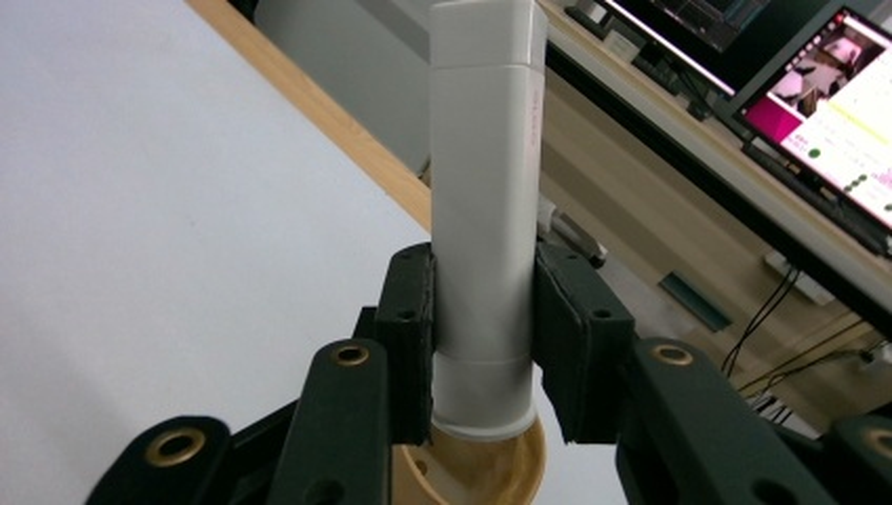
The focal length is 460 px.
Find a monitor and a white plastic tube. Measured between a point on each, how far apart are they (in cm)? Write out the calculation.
Monitor: at (819, 110), depth ≈ 131.4 cm
White plastic tube: at (487, 32), depth ≈ 7.3 cm
Gap in the image plane ≈ 114.1 cm
Depth gap = 131.4 - 7.3 = 124.1 cm
Distance = √(gap in the image plane² + depth gap²) = √(114.1² + 124.1²) = 168.6 cm
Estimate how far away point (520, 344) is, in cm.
8.9
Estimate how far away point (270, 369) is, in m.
0.24
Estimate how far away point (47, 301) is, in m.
0.21
